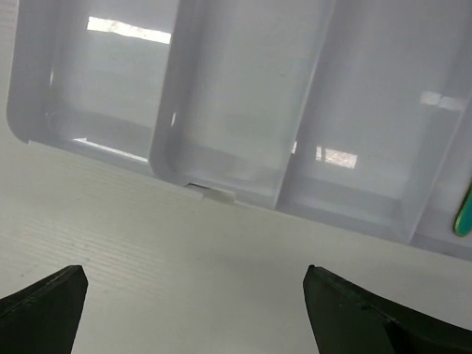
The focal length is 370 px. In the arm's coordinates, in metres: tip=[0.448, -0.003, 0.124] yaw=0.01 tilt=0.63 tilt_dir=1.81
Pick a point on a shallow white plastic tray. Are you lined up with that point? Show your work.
Shallow white plastic tray: at (214, 183)
Going straight down, the gripper lands at: (221, 212)
Gap right in the picture ≈ -0.005 m
Gap up in the picture ≈ 0.021 m
Picture right, in the arm's axes = (cos(yaw), sin(yaw)) = (cos(0.01), sin(0.01)) = (1.000, 0.010)
Picture up, in the arm's axes = (-sin(yaw), cos(yaw)) = (-0.010, 1.000)
Move = gap right × picture right + gap up × picture up = -0.005 × (1.000, 0.010) + 0.021 × (-0.010, 1.000) = (-0.005, 0.021) m
New position = tip + move = (0.448, -0.003) + (-0.005, 0.021) = (0.443, 0.018) m
Length of the move = √((-0.005)² + 0.021²) = 0.022 m
Lined up (within 0.02 m)? 0.022 ≥ 0.02, so no
